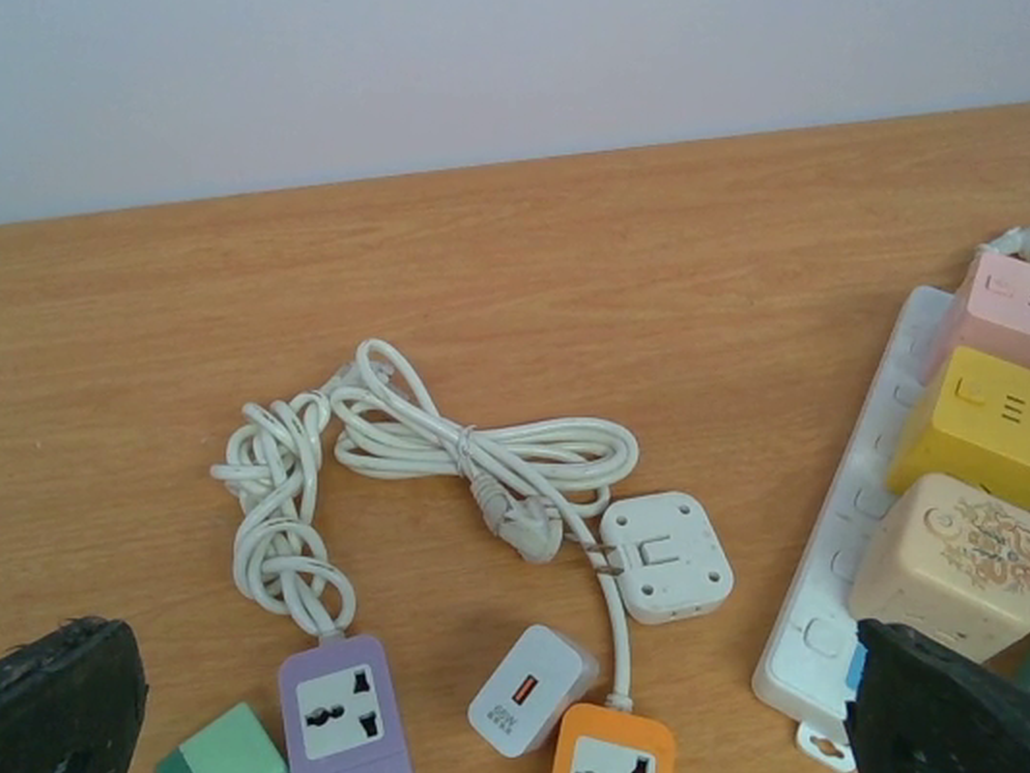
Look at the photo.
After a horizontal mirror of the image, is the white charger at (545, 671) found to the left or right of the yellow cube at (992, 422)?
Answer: Right.
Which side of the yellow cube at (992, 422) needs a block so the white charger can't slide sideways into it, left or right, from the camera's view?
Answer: Left.
